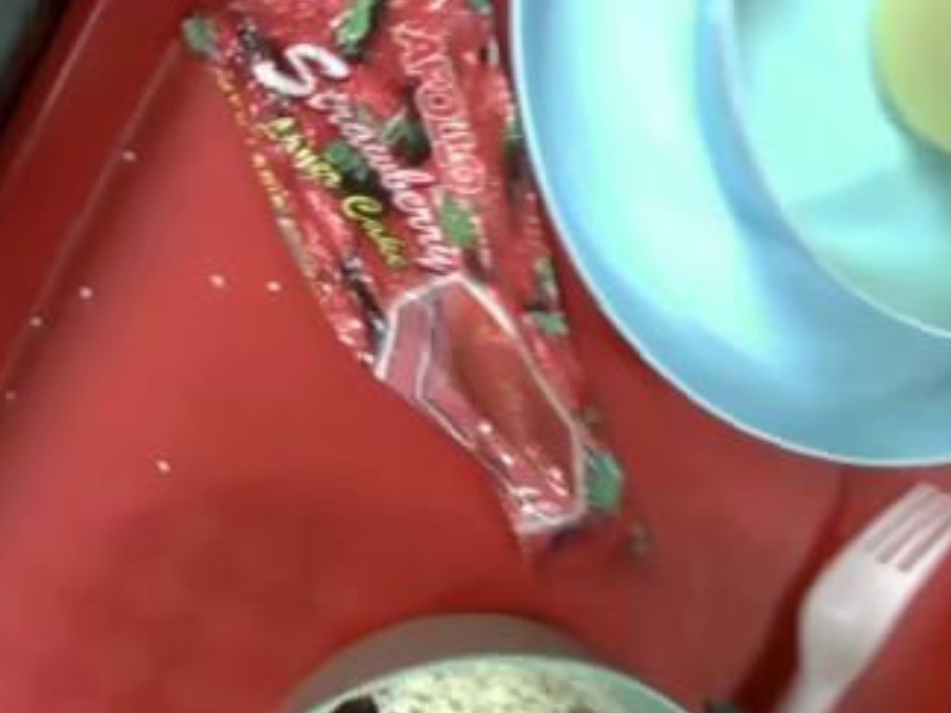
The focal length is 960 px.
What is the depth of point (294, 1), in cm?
18.3
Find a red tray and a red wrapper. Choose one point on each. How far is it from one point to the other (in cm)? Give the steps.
Red tray: pixel (139, 485), depth ≈ 20.0 cm
Red wrapper: pixel (353, 54), depth ≈ 18.6 cm
Offset across the image ≈ 9.8 cm
Depth offset = 20.0 − 18.6 = 1.4 cm
Straight-line distance = √(offset across the image² + depth offset²) = √(9.8² + 1.4²) = 9.9 cm
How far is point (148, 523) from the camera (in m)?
0.20
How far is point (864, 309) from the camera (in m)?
0.22
